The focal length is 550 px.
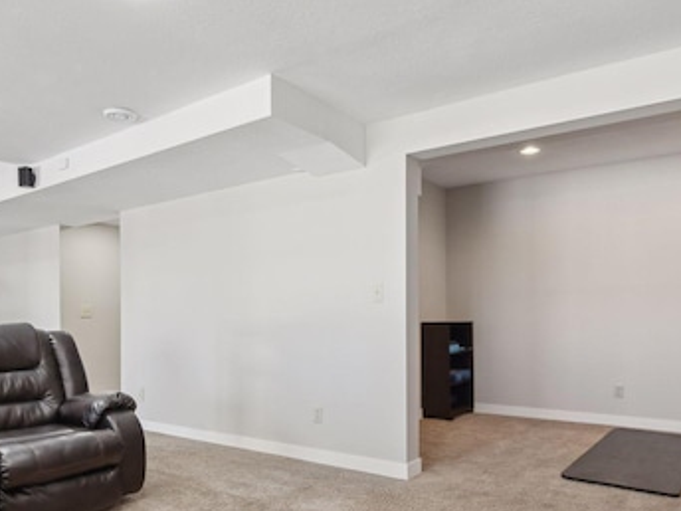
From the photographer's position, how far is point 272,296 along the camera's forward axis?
439 cm

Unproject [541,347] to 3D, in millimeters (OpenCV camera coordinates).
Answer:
(2063, 977, 5831)

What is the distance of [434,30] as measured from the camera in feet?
8.78

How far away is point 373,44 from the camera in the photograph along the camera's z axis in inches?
110

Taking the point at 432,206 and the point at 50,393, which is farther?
the point at 432,206

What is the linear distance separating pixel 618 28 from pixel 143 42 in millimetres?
2182

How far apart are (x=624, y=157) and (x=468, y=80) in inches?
112

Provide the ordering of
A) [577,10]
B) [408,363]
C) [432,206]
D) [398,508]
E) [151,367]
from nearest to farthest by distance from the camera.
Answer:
[577,10] < [398,508] < [408,363] < [151,367] < [432,206]

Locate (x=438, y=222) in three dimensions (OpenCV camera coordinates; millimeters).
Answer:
(1066, -336, 6310)

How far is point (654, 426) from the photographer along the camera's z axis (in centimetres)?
514

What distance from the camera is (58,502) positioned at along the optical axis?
2613 mm

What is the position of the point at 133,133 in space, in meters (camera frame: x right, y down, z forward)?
(-1.40, -0.80, 3.71)

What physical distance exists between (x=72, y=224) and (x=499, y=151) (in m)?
4.41

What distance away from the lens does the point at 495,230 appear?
20.2 feet

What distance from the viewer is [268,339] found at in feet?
14.4

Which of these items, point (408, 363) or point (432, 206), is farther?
point (432, 206)

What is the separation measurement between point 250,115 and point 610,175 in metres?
3.96

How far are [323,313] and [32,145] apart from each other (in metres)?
2.48

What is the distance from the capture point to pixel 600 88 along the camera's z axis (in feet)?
10.2

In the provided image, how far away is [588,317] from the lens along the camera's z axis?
5611 mm

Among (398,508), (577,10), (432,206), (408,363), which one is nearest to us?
(577,10)

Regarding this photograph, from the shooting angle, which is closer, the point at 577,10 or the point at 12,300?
the point at 577,10

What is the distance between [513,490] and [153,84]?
318 cm
